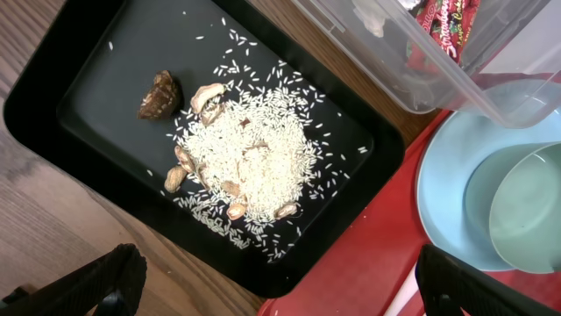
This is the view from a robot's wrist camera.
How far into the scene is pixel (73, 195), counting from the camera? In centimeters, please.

26.3 centimeters

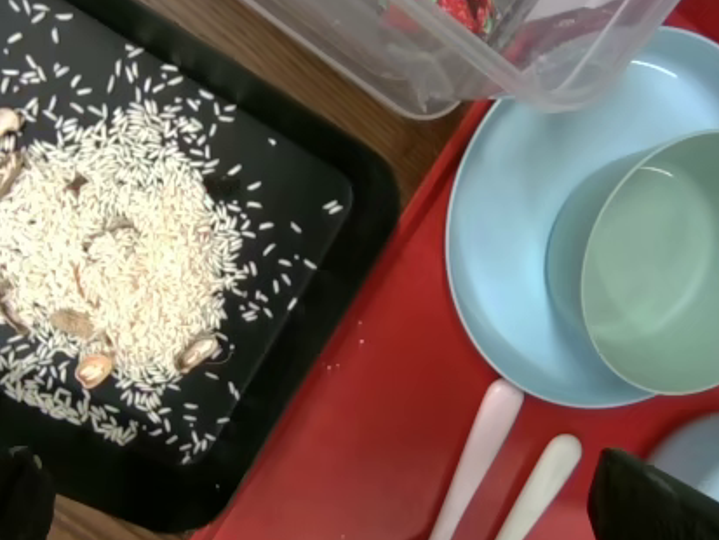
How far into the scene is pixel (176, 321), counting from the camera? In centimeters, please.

25.4 centimeters

